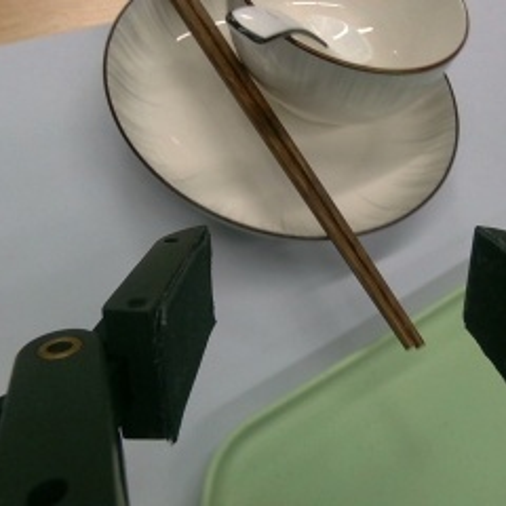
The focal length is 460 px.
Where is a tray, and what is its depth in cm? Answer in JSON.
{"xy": [405, 429], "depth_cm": 20.0}
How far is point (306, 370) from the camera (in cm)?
20.4
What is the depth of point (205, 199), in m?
0.211
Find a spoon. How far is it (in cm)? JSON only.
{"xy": [266, 26], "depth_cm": 16.2}
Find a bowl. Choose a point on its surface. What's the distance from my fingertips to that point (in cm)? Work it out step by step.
Where the fingertips would meet: pixel (336, 261), depth ≈ 11.2 cm
Bowl: pixel (348, 81), depth ≈ 19.0 cm
Forward = object depth - fingertip depth = 19.0 - 11.2 = 7.8 cm
Right of the fingertips ≈ 1.2 cm
Down from the fingertips ≈ -7.3 cm
Total distance = sqrt(forward^2 + right^2 + down^2) = sqrt(7.8^2 + 1.2^2 + (-7.3)^2) = 10.8 cm
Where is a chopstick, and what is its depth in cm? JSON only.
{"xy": [359, 256], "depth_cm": 19.3}
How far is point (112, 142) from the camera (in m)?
0.228
